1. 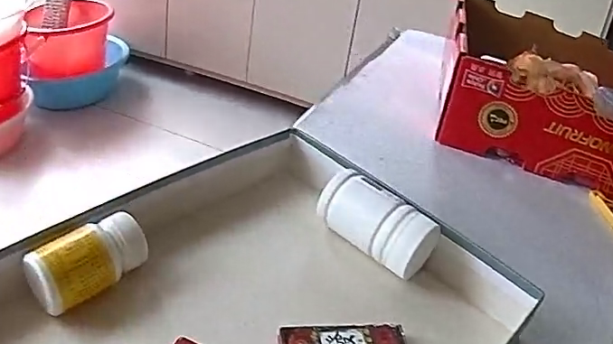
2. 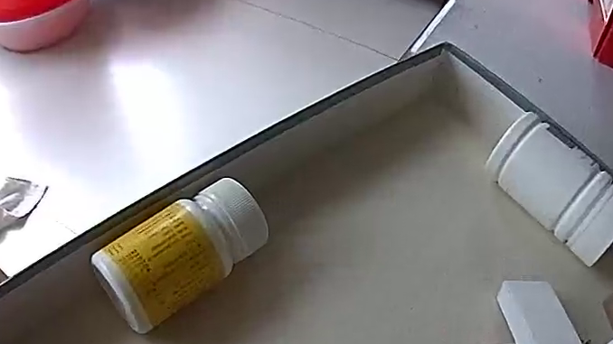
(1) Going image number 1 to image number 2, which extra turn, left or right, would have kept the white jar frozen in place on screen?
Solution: left
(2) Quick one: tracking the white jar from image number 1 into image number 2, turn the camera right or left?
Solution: left
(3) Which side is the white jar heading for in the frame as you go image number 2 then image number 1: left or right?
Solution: right
